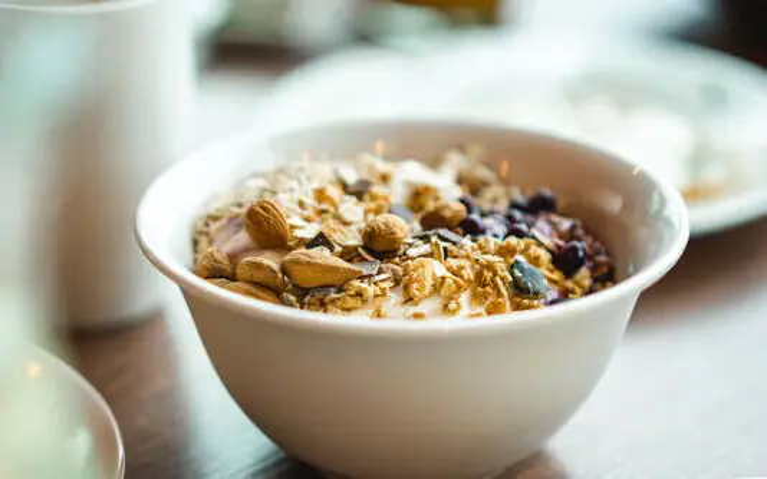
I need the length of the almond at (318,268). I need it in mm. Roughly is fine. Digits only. 22
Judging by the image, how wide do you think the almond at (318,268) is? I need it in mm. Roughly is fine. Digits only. 10
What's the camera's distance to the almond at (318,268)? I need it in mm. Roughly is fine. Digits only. 478
